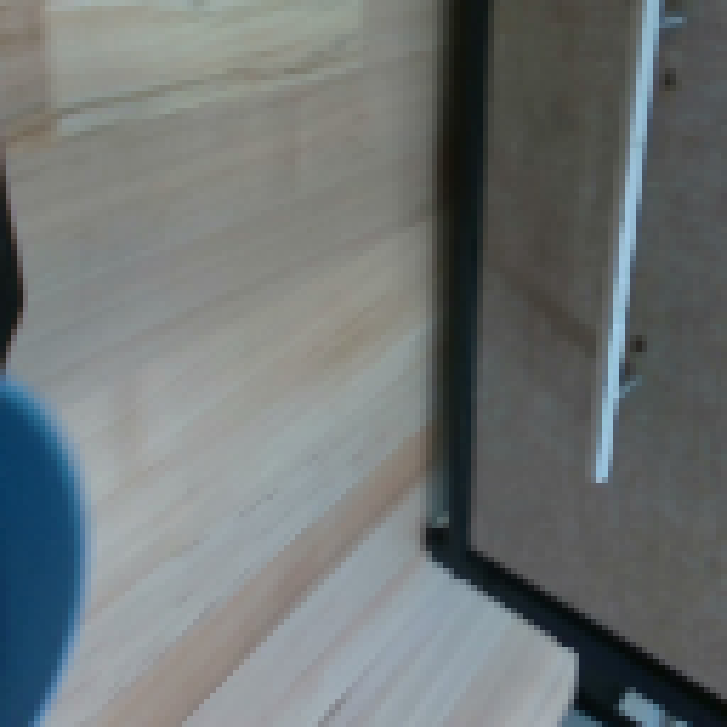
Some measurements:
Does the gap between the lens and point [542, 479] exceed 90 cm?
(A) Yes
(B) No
(B) No
